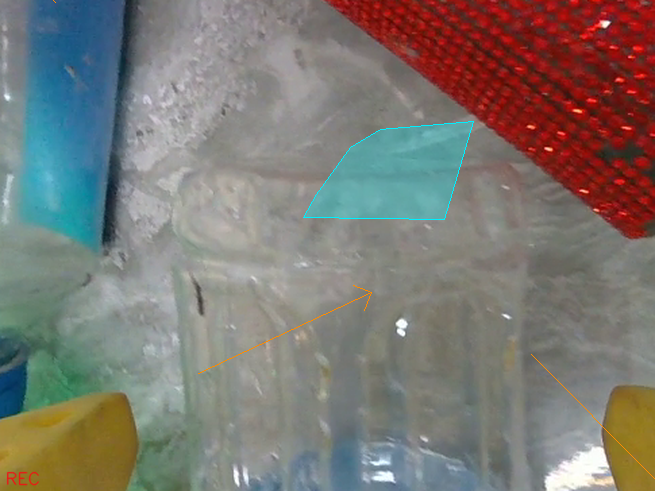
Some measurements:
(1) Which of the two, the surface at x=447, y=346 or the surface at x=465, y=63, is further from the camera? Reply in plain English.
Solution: Farther: the surface at x=447, y=346
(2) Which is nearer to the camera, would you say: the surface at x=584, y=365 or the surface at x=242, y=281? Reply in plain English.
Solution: I'd say the surface at x=584, y=365.
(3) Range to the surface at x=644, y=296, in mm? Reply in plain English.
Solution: Maybe 103 mm.
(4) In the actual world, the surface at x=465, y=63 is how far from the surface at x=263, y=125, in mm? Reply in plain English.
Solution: 69 mm
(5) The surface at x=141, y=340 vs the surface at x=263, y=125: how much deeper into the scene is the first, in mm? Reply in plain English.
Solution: Depth difference is 32 mm.
